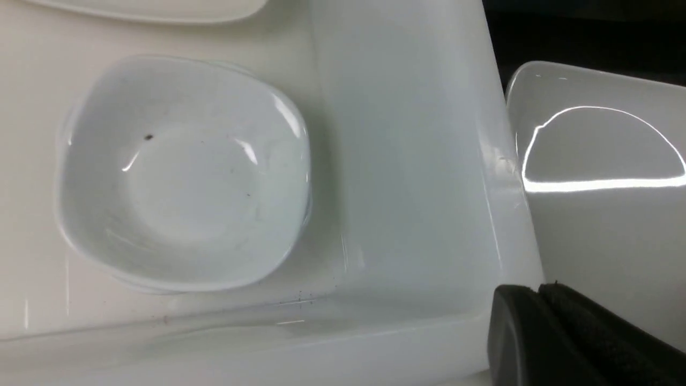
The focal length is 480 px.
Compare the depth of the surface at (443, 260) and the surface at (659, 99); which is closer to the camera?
surface at (443, 260)
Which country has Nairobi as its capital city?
Kenya
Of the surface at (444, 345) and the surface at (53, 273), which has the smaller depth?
surface at (444, 345)
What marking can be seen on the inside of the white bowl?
There is a small dark speck on its inner surface, toward the upper left.
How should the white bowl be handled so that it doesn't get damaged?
Grip its rim gently
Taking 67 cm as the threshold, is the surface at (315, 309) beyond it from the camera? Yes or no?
No.
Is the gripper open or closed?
It can't be told for certain, because only a dark part at the lower right edge is in view.
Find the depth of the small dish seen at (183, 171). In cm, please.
28.4
